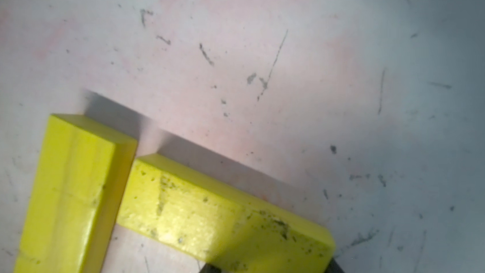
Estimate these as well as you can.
To grasp the neighbour block located at (67, 213), the jaws have to slide left.
Compared with the fingertips, the gripped block located at (225, 224) sits off to the side by 0.016m left.
In the gripper's frame, the gripped block located at (225, 224)'s up/down displacement from the approach line is 0.029m up.
